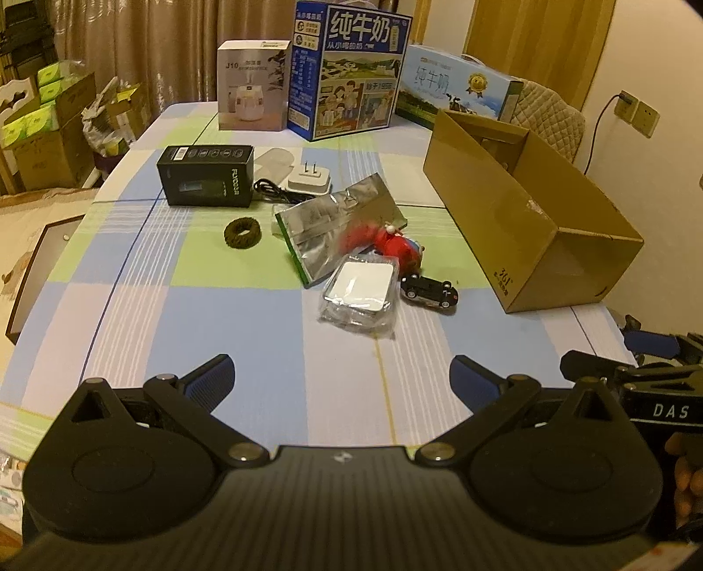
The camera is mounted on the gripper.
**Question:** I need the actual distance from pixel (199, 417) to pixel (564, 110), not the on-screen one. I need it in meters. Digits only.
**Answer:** 1.157

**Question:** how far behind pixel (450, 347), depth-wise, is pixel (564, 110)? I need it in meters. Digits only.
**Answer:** 0.438

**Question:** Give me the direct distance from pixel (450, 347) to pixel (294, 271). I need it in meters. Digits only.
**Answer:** 0.189

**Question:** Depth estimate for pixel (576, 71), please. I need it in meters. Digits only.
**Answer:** 0.692

